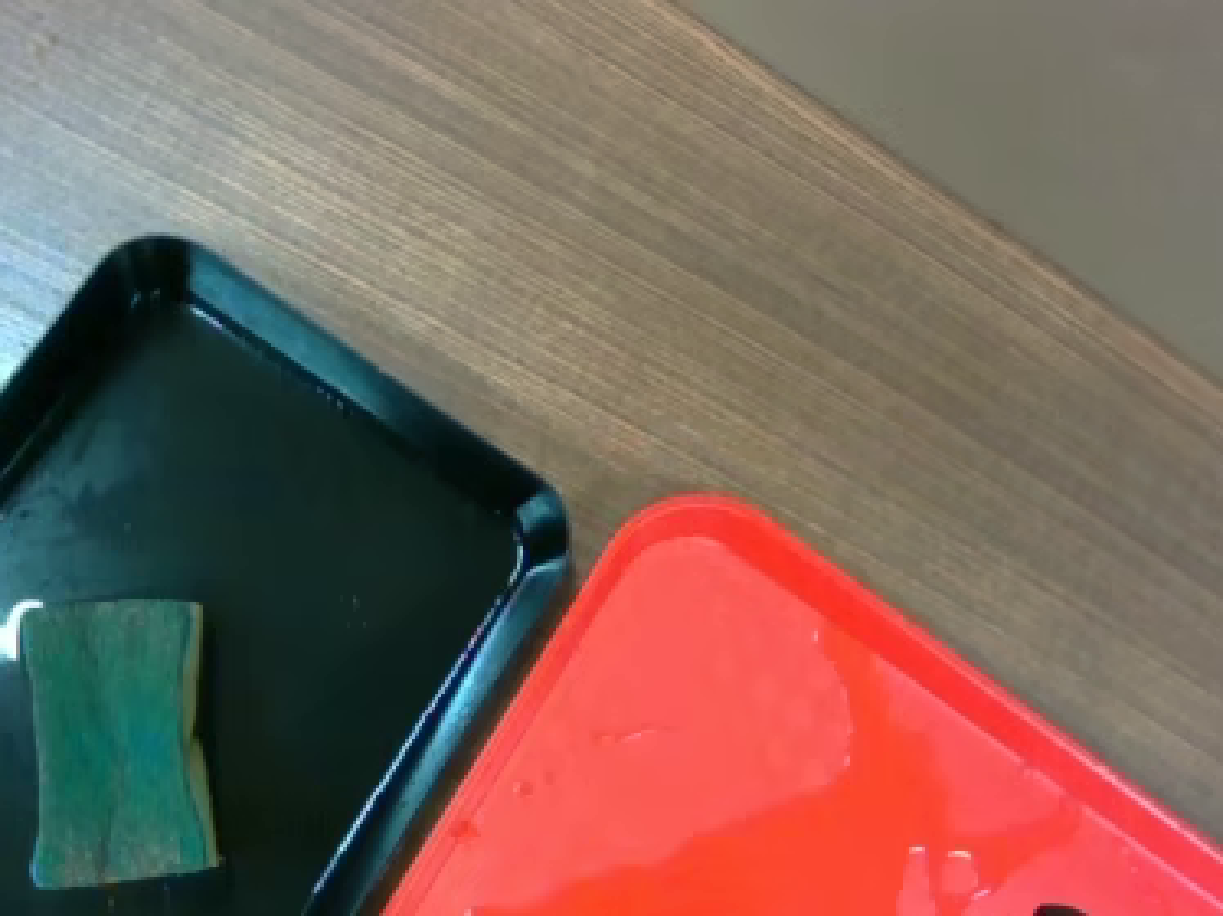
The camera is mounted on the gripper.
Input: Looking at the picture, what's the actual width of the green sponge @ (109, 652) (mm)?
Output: 49 mm
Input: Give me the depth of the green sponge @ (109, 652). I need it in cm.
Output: 34.5 cm
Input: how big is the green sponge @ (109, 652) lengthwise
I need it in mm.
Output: 90 mm
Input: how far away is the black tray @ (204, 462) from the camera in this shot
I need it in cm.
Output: 38.6 cm
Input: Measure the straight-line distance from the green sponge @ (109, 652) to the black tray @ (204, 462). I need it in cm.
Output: 8.1 cm
